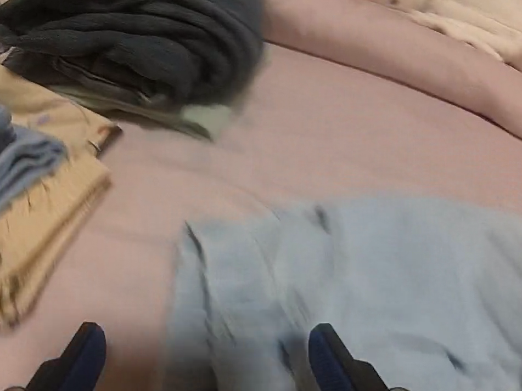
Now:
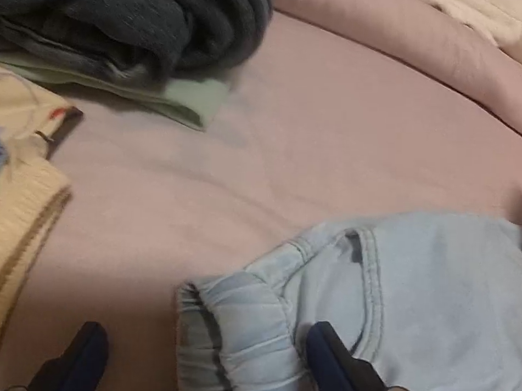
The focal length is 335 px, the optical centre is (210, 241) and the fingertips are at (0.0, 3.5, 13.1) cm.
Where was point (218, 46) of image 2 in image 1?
[219, 79]
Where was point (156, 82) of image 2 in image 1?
[174, 107]
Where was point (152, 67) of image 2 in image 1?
[170, 95]
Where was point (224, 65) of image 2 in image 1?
[227, 93]
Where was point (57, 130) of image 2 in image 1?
[103, 142]
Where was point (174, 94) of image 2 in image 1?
[188, 116]
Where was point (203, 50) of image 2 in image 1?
[209, 82]
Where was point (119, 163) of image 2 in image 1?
[148, 165]
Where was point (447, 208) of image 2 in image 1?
[423, 196]
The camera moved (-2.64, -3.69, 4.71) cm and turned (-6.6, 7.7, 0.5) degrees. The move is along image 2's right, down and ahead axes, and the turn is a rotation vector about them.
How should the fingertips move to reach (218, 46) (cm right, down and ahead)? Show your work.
Same point in image 1: (219, 79)
Lens distortion: noticeable, but triangulation still works here
Without the rotation = (219, 79) rotated by (6.6, -7.7, -0.5) degrees = (171, 27)
Shift in x = 171 - 218 = -47 px
Pixels from centre = 171 - 210 = -39 px
Depth = (focal length · move right - pixels from centre · move ahead) / shift = (335 · (-2.64) - (-39) · 4.71) / (-47) = (-884.4 - (-183.69)) / (-47) = -700.71 / (-47) = 14.9 cm
Right of the camera ≈ 0.4 cm
Down from the camera ≈ -9.9 cm
Offset = (right, down, depth) - fingertips = (0.4, -9.9, 14.9) - (0.0, 3.5, 13.1) = (0.4, -13.4, 1.8) cm
If I closed now, would that point be between the fingertips? no
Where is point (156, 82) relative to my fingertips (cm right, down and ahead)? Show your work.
Same point in image 1: (174, 107)
Lens distortion: noticeable, but triangulation still works here
Without the rotation = (174, 107) rotated by (6.6, -7.7, -0.5) degrees = (123, 56)
Shift in x = 123 - 156 = -33 px
Pixels from centre = 123 - 210 = -87 px
Depth = (focal length · move right - pixels from centre · move ahead) / shift = (335 · (-2.64) - (-87) · 4.71) / (-33) = (-884.4 - (-409.77)) / (-33) = -474.63 / (-33) = 14.4 cm
Right of the camera ≈ -2.5 cm
Down from the camera ≈ -7.5 cm
Offset = (right, down, depth) - fingertips = (-2.5, -7.5, 14.4) - (0.0, 3.5, 13.1) = (-2.5, -11.0, 1.3) cm
If I closed now, would that point be between the fingertips? no
